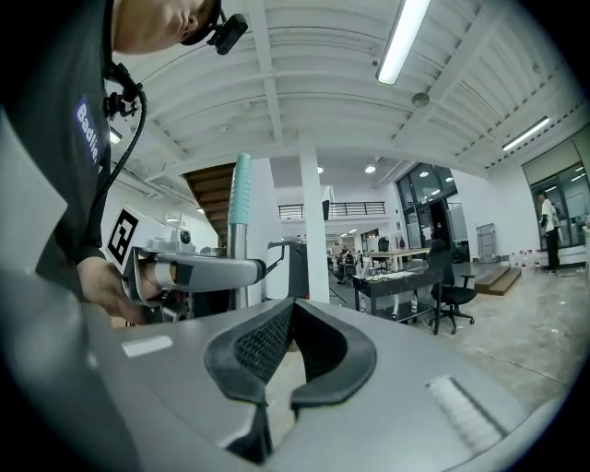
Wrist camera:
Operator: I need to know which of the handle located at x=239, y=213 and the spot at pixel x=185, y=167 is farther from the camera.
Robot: the spot at pixel x=185, y=167
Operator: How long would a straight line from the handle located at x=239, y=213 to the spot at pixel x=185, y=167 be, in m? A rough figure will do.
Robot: Estimated: 2.7 m.
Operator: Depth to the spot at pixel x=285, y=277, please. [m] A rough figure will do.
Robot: Close to 1.9 m.
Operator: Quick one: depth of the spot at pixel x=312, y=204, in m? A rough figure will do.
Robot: Roughly 1.6 m.
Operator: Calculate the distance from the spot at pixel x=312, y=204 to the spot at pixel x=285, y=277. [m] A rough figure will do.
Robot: Around 1.1 m.
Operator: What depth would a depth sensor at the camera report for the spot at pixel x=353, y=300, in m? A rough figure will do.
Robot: 2.2 m or so.
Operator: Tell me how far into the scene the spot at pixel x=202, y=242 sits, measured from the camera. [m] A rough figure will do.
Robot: Close to 4.3 m.
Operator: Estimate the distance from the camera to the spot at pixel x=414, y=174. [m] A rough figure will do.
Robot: Roughly 5.2 m from the viewpoint.
